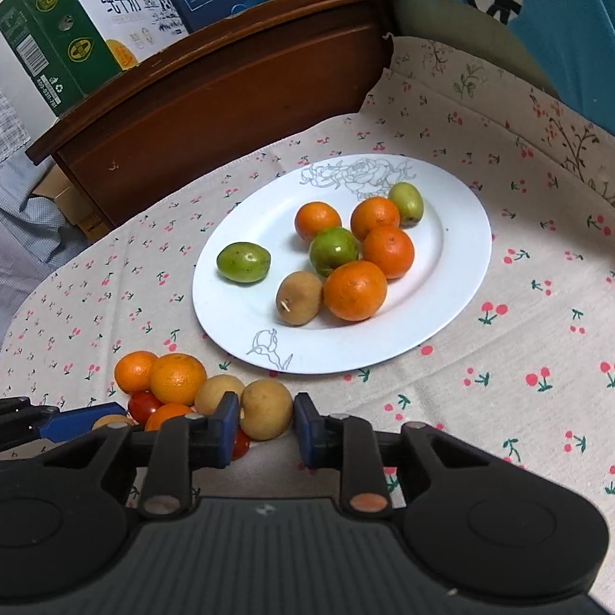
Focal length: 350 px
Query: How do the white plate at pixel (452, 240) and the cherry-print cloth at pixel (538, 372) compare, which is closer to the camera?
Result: The cherry-print cloth
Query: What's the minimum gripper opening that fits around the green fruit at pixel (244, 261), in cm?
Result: Roughly 3.6 centimeters
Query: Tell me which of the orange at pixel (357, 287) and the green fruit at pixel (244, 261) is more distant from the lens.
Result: The green fruit
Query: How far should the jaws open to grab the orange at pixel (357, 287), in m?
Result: Roughly 0.033 meters
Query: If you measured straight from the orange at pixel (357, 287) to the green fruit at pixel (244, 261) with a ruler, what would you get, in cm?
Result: Roughly 8.4 centimeters
